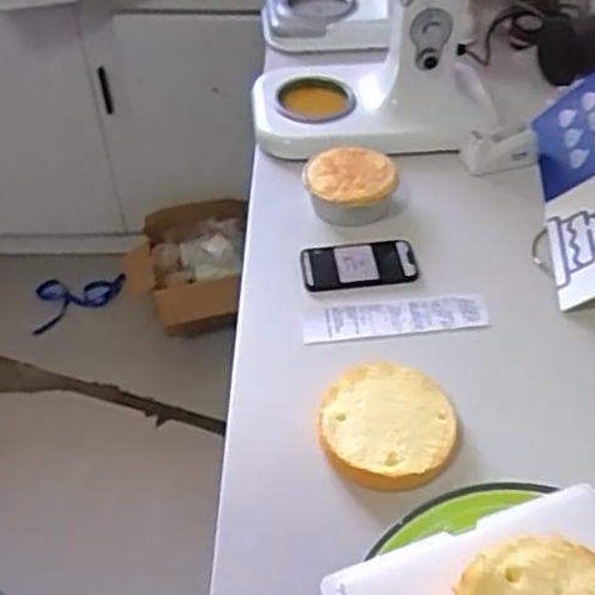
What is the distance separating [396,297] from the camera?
95.5 cm

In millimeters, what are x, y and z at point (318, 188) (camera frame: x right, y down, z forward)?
(30, -150, 1036)

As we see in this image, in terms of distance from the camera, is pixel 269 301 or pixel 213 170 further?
pixel 213 170

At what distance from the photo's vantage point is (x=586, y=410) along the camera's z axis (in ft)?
2.929

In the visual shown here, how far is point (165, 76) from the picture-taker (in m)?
1.681

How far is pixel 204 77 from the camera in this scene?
167.4 centimetres

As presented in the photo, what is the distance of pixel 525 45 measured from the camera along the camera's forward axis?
53.47 inches

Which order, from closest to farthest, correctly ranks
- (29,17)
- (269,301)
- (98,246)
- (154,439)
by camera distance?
(269,301) → (29,17) → (154,439) → (98,246)

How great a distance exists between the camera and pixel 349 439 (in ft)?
2.605

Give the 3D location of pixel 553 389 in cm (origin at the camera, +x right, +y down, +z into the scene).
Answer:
(31.1, 11.1, 90.4)

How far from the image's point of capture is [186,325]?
1.831m

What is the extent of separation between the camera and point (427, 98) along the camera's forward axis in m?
1.129

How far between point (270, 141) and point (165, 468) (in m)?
0.914

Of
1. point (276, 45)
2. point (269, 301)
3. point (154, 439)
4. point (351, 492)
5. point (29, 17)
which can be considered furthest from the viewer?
point (154, 439)

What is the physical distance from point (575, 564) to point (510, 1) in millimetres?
1196

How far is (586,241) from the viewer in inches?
38.04

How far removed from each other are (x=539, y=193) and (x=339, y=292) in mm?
370

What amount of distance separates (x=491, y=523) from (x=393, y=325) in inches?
14.02

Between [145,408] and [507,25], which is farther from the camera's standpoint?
[145,408]

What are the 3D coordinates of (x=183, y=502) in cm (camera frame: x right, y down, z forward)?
(-25.0, 45.7, 174.1)

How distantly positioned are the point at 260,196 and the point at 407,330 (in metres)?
0.323

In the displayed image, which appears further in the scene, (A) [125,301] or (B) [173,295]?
(A) [125,301]
